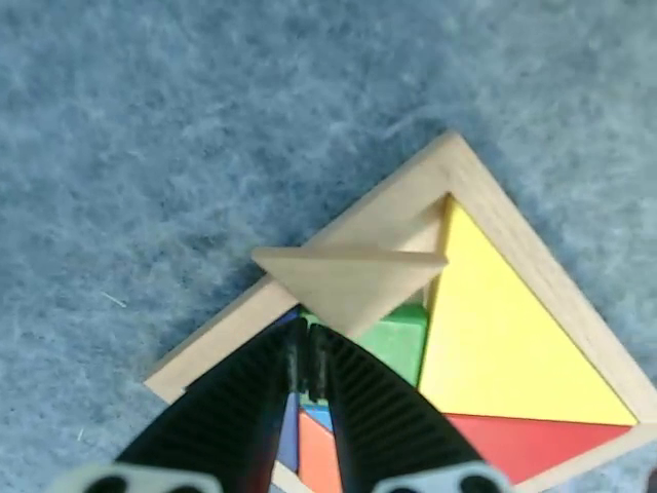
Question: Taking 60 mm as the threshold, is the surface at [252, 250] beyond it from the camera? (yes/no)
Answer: Yes.

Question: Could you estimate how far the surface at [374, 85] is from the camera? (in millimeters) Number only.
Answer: 110

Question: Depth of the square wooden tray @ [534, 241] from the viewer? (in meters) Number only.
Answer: 0.117

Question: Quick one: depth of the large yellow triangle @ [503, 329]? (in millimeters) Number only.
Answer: 129

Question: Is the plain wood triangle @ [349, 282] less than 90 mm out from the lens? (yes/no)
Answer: No.

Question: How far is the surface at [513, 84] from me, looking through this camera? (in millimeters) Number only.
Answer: 109

